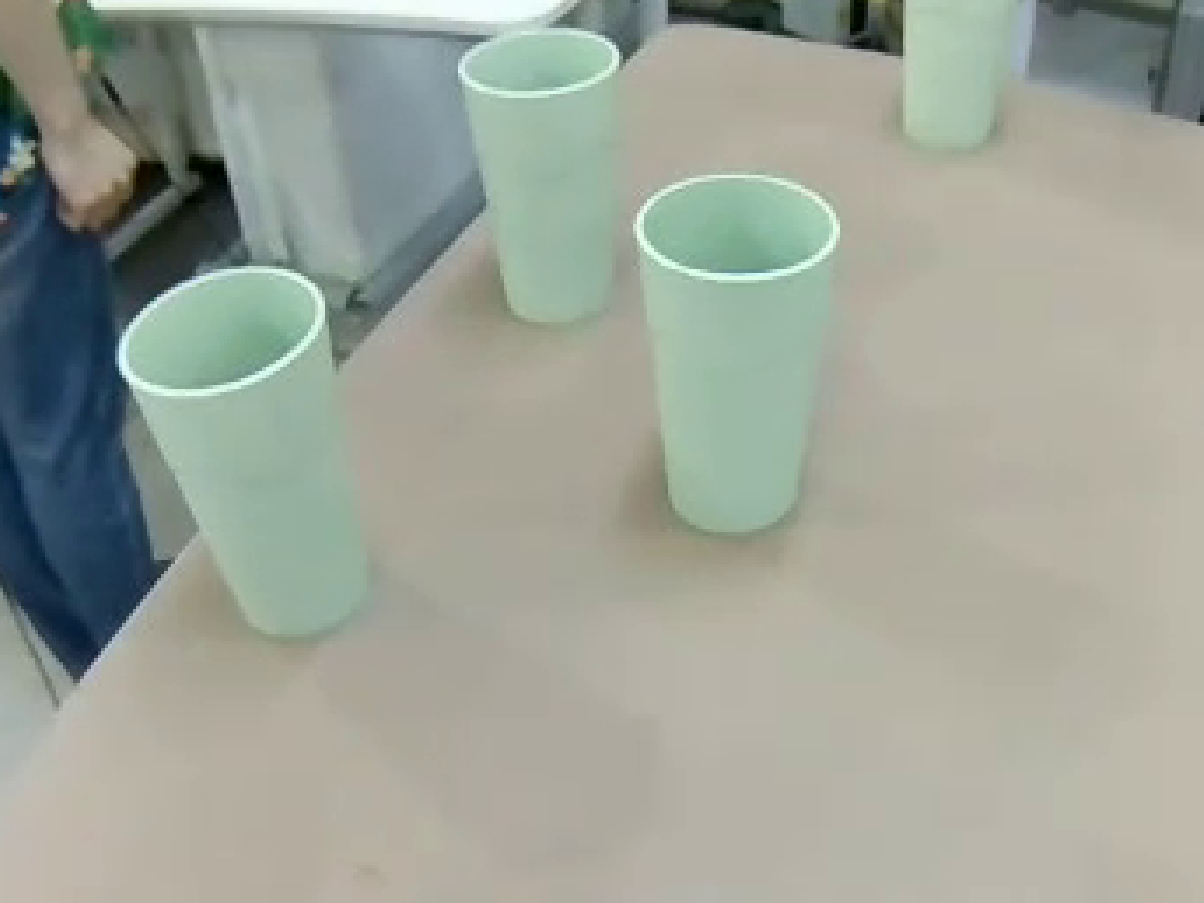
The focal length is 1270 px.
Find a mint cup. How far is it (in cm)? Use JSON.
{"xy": [726, 404], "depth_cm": 56.0}
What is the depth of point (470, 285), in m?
0.79
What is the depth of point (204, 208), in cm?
265.1
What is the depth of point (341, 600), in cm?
59.4
